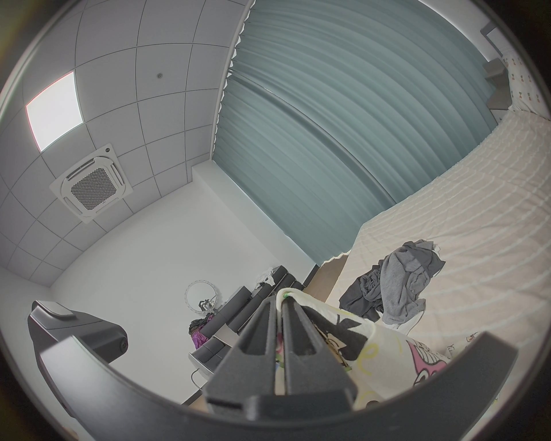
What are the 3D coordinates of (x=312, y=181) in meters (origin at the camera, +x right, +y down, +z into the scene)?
(0.434, -0.466, 1.687)

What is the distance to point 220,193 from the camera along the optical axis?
247.0cm

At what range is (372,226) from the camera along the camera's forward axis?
1111mm

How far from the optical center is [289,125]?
144.5 cm

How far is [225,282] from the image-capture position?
7.180 feet

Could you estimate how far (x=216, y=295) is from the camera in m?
2.05

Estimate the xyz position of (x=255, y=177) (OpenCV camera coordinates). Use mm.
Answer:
(-314, -678, 2275)

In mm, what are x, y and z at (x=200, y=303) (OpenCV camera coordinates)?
(-1118, 1220, 1894)

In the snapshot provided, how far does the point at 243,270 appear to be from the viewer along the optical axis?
236.5 cm

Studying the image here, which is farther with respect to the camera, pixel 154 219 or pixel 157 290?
pixel 154 219

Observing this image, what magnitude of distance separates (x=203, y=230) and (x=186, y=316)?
55.18 inches

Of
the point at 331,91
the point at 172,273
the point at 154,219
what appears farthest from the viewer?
the point at 154,219

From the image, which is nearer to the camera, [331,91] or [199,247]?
[331,91]

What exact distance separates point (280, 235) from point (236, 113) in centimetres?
200.7

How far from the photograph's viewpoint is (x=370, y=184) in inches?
49.78

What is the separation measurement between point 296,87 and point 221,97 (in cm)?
125.9

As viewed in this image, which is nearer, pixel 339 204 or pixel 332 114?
pixel 332 114

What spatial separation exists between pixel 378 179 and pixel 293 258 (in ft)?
5.67

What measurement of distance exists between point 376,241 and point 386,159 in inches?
29.70

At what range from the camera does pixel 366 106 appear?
3.022 ft

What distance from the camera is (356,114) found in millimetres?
1011

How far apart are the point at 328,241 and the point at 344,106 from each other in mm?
1649

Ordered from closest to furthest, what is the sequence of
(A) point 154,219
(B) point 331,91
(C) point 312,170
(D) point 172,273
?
(B) point 331,91, (C) point 312,170, (D) point 172,273, (A) point 154,219
